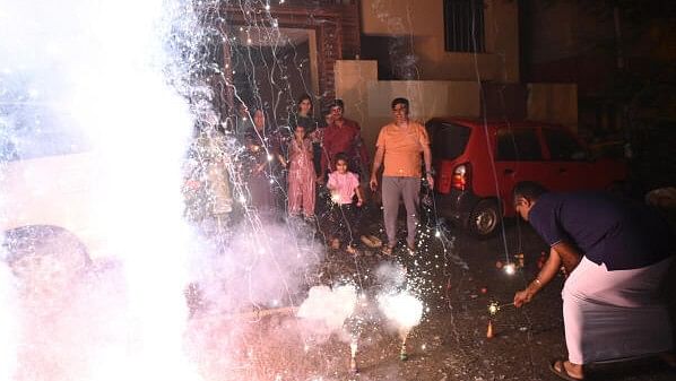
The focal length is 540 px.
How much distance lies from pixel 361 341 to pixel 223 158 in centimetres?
328

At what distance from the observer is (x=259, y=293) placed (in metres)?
5.93

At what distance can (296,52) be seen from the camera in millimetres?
12503

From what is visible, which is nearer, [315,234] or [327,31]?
[315,234]

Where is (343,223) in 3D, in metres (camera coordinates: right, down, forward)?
(0.07, 0.47, 7.82)

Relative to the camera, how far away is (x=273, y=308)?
18.0 ft

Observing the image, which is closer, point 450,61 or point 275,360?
point 275,360

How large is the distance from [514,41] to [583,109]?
315cm

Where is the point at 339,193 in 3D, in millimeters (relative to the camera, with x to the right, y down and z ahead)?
(23, 47, 7500)

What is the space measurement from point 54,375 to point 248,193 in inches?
145

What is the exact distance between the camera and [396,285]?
20.4 ft

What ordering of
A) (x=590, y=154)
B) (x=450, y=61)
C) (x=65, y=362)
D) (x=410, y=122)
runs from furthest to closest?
1. (x=450, y=61)
2. (x=590, y=154)
3. (x=410, y=122)
4. (x=65, y=362)

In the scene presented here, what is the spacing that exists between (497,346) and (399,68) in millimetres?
9329

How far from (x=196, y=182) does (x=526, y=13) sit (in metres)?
13.2

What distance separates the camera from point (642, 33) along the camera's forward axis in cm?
1461

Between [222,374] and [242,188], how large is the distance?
3537 millimetres

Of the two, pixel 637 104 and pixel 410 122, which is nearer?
pixel 410 122

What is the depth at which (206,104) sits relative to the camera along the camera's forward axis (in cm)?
1028

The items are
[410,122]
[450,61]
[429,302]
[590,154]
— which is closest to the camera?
[429,302]

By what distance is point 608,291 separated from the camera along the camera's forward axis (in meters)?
3.90

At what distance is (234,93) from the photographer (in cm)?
1093

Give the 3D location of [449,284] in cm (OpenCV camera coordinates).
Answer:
(129, 109, 626)

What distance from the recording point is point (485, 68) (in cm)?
1343
